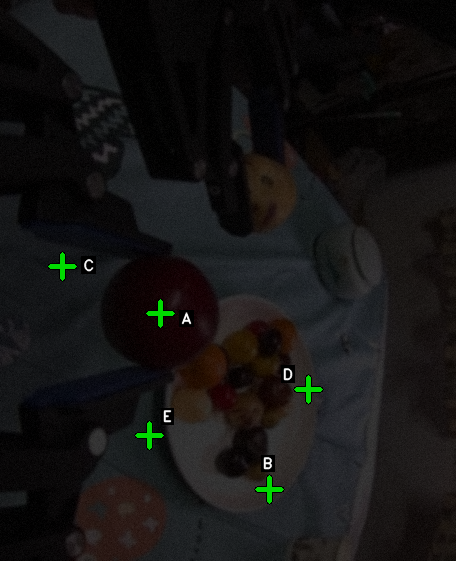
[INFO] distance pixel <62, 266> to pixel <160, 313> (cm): 23
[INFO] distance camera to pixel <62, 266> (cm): 29
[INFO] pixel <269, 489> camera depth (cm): 37
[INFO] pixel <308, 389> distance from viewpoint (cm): 46
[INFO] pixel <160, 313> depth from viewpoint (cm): 10
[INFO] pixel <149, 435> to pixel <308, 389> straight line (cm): 25
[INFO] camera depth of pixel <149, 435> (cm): 31
